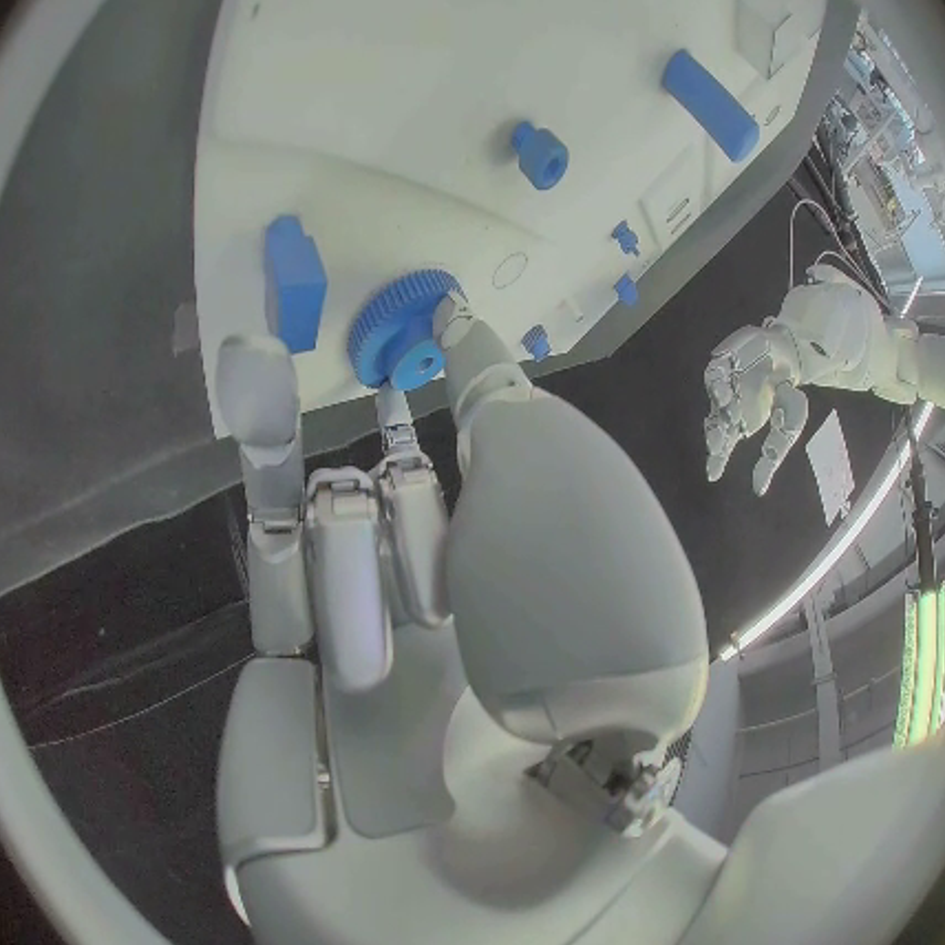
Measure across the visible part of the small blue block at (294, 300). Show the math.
True span ~ 3.1 cm
Edges: (294, 217), (294, 354)
Span in pixels = 354 - 217 = 137 px
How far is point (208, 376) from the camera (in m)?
0.085
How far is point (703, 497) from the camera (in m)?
0.841
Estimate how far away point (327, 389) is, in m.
0.143
